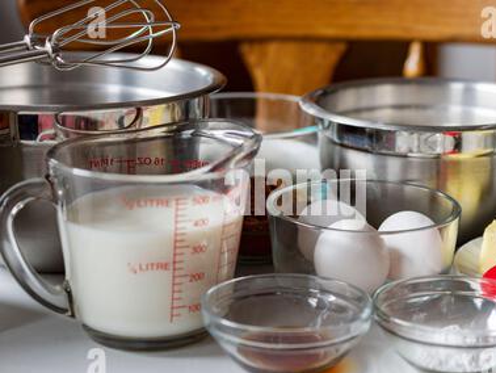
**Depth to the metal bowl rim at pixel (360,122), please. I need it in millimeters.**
Roughly 1057 millimeters.

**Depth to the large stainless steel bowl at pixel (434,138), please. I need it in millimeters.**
Roughly 1047 millimeters.

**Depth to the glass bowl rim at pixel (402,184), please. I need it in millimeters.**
Roughly 1048 millimeters.

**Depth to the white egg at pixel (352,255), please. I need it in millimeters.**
Roughly 961 millimeters.

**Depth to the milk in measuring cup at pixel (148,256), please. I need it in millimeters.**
Roughly 892 millimeters.

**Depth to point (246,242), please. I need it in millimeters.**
Roughly 1052 millimeters.

